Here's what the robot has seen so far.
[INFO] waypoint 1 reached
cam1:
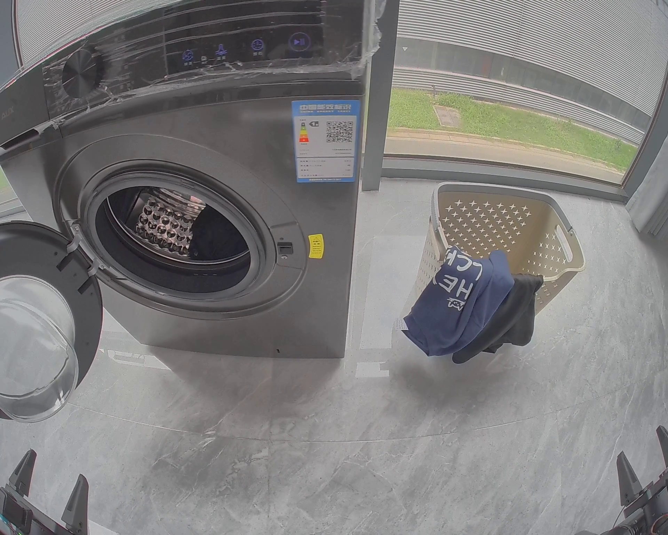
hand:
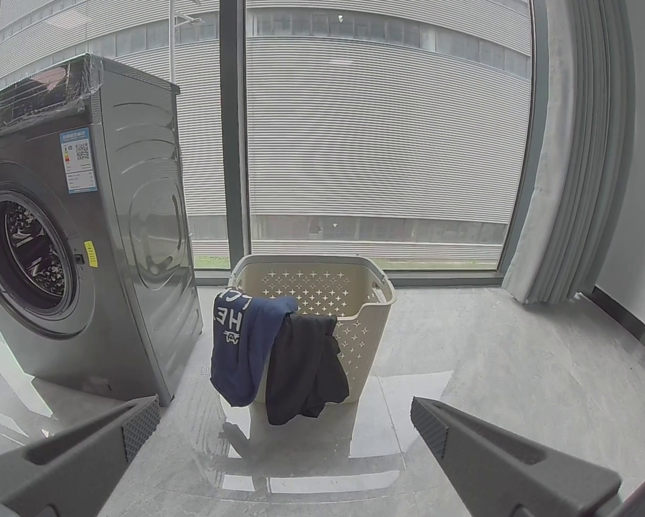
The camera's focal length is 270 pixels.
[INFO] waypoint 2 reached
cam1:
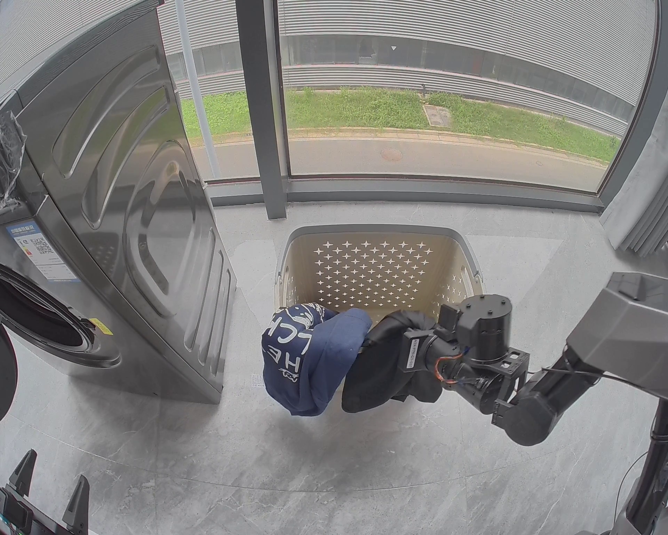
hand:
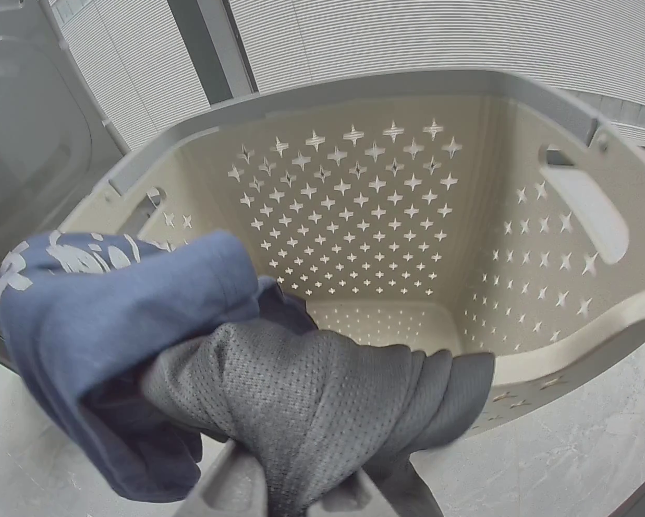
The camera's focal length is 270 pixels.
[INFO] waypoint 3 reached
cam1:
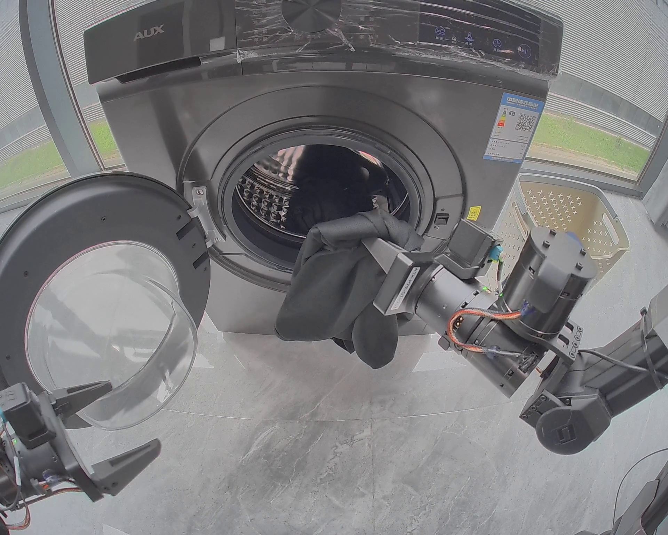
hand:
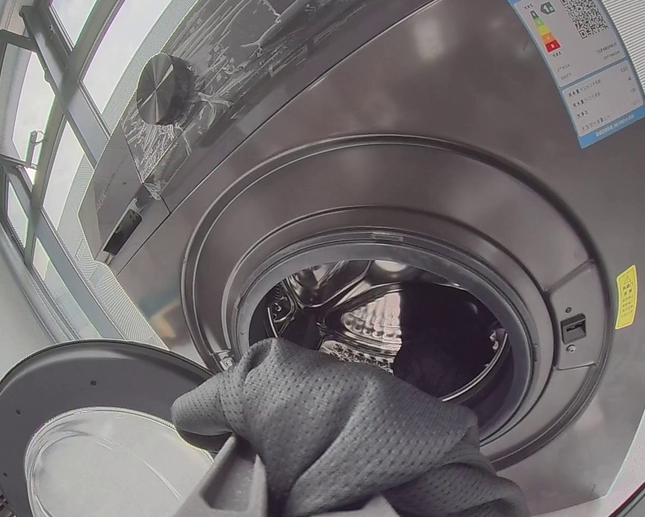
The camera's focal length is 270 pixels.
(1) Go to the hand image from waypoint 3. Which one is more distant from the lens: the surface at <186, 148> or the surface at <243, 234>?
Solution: The surface at <243, 234>
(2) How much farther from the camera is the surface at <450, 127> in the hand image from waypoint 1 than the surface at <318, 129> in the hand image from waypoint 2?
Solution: 0.903 m
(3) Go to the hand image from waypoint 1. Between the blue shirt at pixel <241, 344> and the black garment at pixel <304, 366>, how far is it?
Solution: 0.141 m
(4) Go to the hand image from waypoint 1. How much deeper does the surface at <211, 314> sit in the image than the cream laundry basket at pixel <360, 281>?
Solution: 0.253 m
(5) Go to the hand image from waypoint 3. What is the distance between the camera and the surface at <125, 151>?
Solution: 0.222 m
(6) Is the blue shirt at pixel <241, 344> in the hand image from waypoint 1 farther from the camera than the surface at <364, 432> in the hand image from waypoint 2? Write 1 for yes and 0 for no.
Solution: 1
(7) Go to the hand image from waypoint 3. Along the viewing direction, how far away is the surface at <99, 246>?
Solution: 0.296 m
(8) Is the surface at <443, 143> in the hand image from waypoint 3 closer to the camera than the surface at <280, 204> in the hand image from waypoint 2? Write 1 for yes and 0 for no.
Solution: 1
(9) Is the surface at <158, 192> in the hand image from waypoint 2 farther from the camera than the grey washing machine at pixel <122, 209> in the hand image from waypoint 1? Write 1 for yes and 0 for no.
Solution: 0
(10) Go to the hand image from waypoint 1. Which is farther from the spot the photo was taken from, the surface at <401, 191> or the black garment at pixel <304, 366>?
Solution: The surface at <401, 191>
